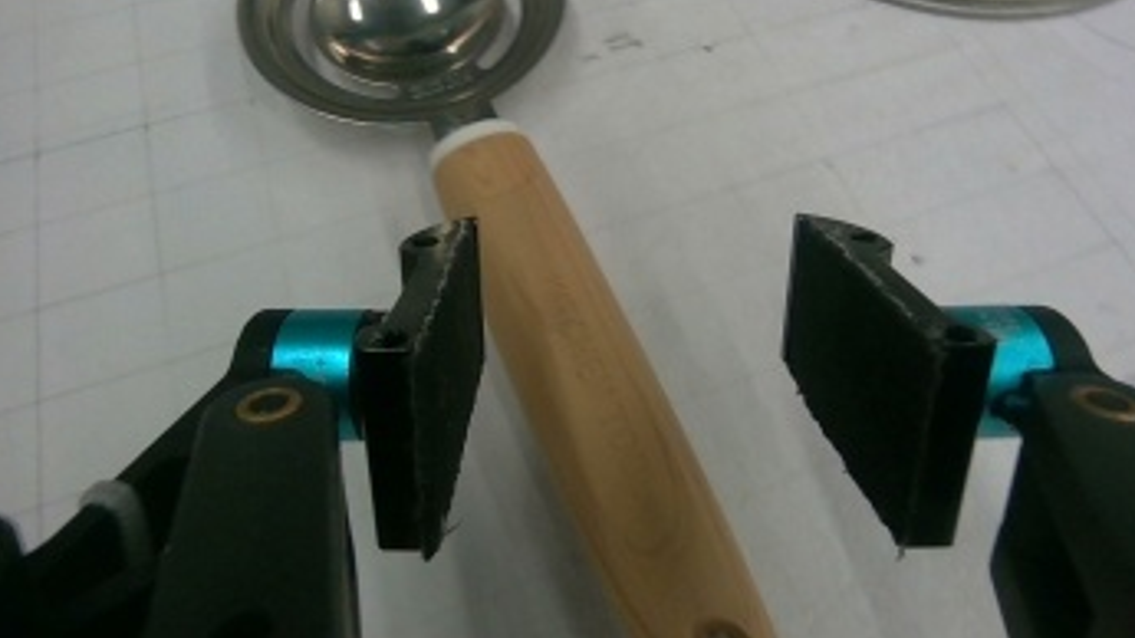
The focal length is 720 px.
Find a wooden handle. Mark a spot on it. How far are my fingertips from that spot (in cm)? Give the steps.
Where the fingertips would meet: pixel (618, 287), depth: about 11.2 cm
Wooden handle: pixel (626, 471), depth: about 10.9 cm
Forward = object depth - fingertip depth = 10.9 - 11.2 = -0.3 cm
Right of the fingertips: about 0.1 cm
Down from the fingertips: about 2.8 cm
Total distance = sqrt(forward^2 + right^2 + down^2) = sqrt((-0.3)^2 + 0.1^2 + 2.8^2) = 2.8 cm
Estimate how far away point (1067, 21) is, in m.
0.18
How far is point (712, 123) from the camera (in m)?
0.16
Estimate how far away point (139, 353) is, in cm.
13.7
